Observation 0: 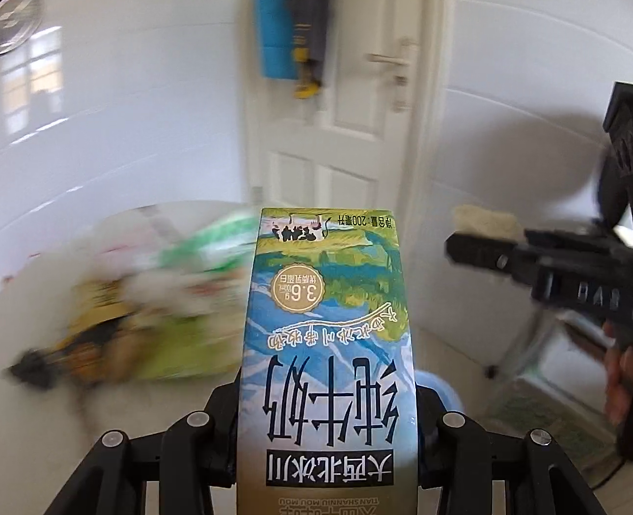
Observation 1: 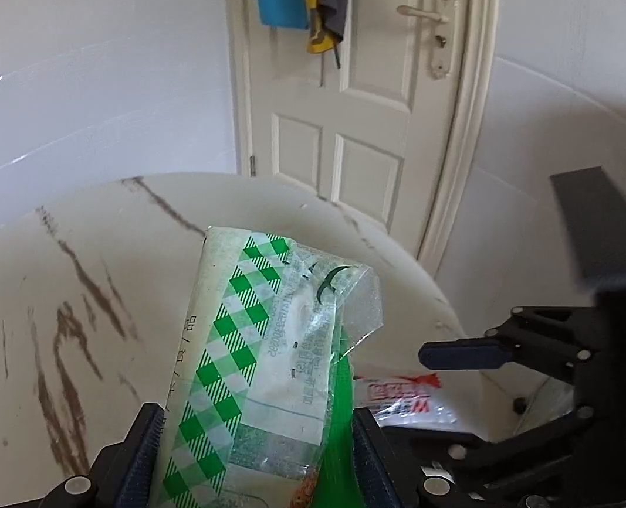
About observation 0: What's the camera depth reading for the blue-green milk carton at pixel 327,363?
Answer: Approximately 8.2 centimeters.
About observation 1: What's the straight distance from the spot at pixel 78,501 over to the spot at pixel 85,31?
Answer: About 128.8 centimeters apart.
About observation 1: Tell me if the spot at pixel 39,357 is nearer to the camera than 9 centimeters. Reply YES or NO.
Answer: NO
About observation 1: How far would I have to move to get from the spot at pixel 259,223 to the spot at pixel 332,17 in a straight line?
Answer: The distance is about 79.0 centimeters.
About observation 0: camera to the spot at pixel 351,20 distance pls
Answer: The spot at pixel 351,20 sits about 76.6 centimeters away.
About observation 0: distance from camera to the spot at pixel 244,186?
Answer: Somewhere near 158.6 centimeters.
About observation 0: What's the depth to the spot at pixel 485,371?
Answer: Looks like 96.2 centimeters.
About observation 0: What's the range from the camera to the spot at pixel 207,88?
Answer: Somewhere near 117.5 centimeters.
